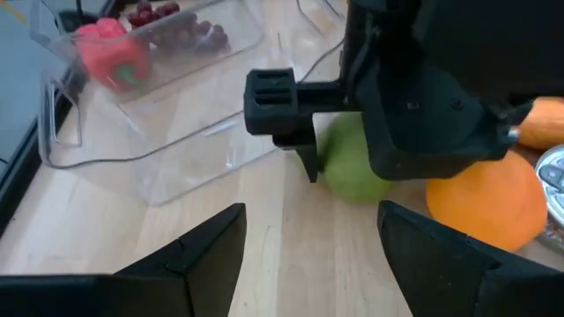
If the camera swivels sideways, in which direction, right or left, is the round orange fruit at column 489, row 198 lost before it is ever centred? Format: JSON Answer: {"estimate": "left"}
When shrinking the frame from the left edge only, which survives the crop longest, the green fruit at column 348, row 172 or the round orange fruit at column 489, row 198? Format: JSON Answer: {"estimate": "the round orange fruit"}
